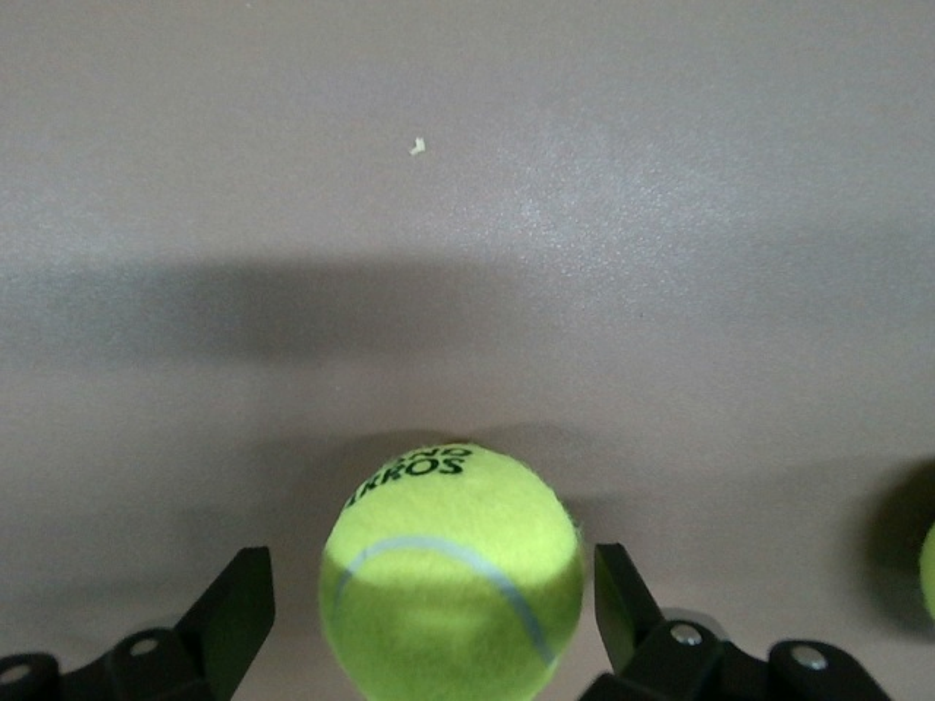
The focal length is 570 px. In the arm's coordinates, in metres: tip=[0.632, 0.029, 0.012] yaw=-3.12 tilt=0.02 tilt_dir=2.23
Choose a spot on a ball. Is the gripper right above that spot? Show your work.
Ball: at (453, 577)
Spot straight below the gripper: (433, 558)
Gap right in the image: about 0.006 m
Gap up in the image: about 0.018 m (measured in the arm's xy plane; from this camera angle, the point appears below the landing spot)
Image right, in the arm's axes = (cos(yaw), sin(yaw)) = (cos(-3.12), sin(-3.12)) = (-1.000, -0.022)
Image up, in the arm's axes = (-sin(yaw), cos(yaw)) = (0.022, -1.000)
Move = gap right * image right + gap up * image up = 0.006 * (-1.000, -0.022) + 0.018 * (0.022, -1.000) = (-0.006, -0.018) m
Goal = tip + move = (0.632, 0.029) + (-0.006, -0.018) = (0.626, 0.011) m
Length of the move = sqrt((-0.006)^2 + (-0.018)^2) = 0.019 m
Lined up (within 0.02 m)? 0.019 < 0.02, so yes
